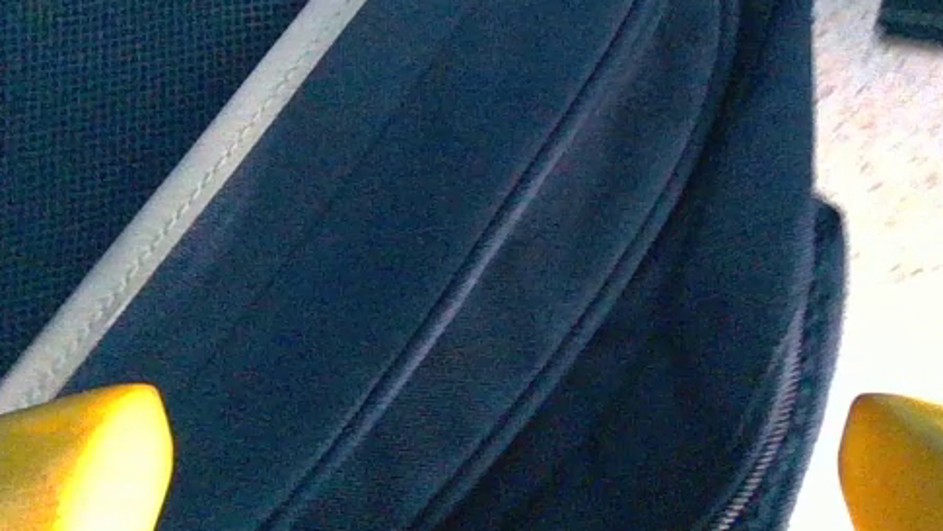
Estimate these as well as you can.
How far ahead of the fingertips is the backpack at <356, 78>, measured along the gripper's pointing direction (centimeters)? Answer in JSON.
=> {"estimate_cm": 8.4}
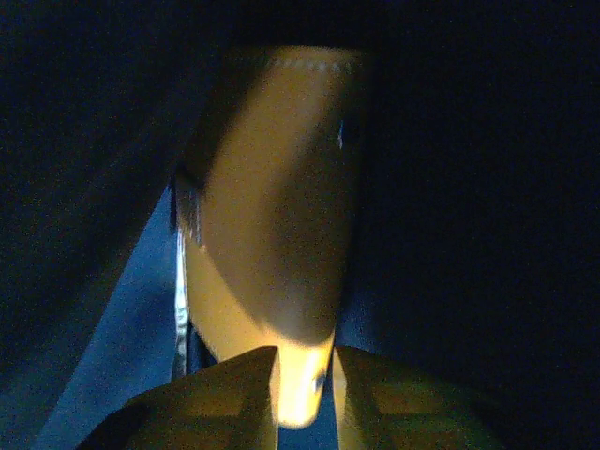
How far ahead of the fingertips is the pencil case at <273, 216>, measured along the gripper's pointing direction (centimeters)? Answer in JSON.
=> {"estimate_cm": 2.9}
